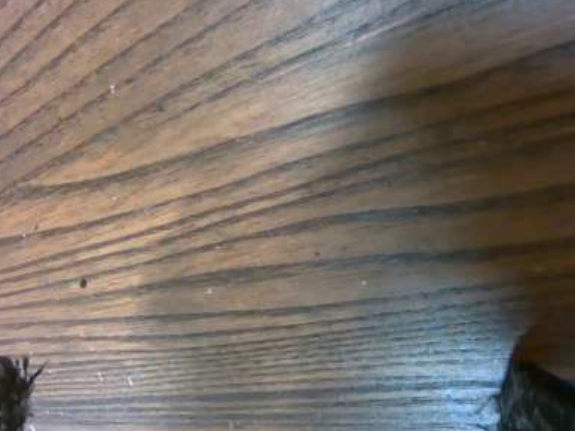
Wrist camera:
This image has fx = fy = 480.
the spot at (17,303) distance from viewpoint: 0.160 metres
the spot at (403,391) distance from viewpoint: 0.111 metres
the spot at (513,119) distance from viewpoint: 0.085 metres
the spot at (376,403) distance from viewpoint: 0.114 metres
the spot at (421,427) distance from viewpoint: 0.112 metres
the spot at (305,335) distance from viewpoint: 0.117 metres
